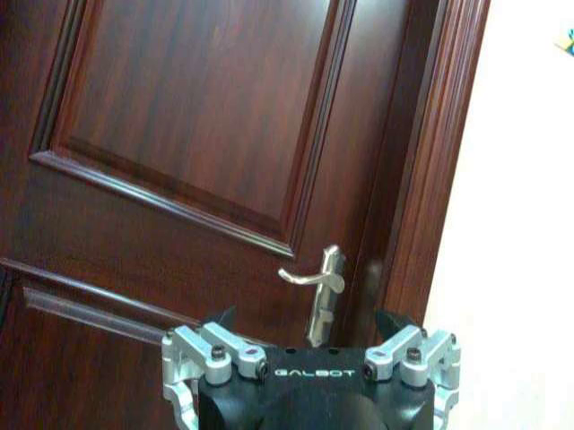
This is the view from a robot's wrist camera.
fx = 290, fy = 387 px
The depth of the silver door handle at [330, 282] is 521 millimetres.
